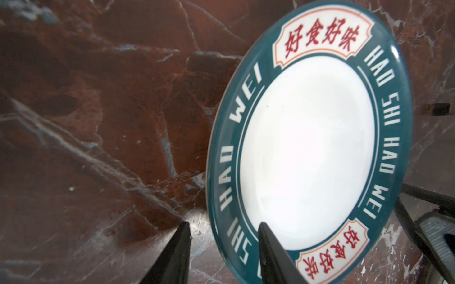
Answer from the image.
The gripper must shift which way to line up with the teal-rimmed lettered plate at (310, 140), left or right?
Relative to the gripper, the teal-rimmed lettered plate is on the right.

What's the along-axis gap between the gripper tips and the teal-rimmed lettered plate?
The axial distance from the jaws to the teal-rimmed lettered plate is 4.8 cm.

